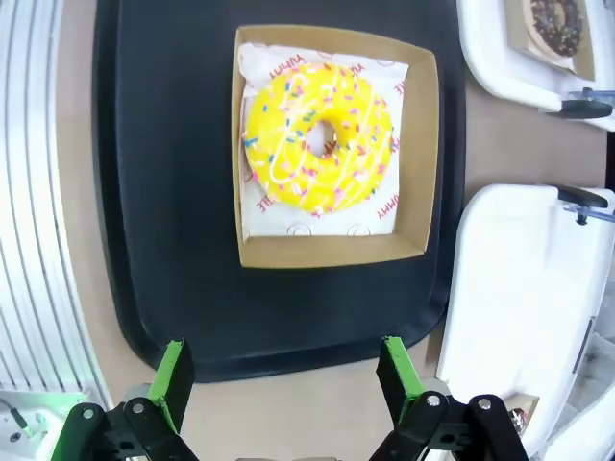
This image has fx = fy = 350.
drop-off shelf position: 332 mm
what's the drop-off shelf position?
332 mm
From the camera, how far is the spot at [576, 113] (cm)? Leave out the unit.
24.9
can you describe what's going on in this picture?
a gripper with green-lined fingers is reaching over a dark tray that holds a yellow sprinkled donut in an open cardboard box. there are white containers along the right side, one with a chocolatey donut in a box, and a ribbed white panel on the left.
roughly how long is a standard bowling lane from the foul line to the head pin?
it's about 18.3 metres, or 60 feet.
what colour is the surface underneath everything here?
beige or light tan
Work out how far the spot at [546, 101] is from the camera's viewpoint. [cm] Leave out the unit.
24.9
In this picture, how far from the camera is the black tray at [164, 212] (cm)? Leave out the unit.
22.0
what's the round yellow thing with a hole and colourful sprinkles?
a donut
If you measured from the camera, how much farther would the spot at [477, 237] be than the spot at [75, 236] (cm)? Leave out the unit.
6.6
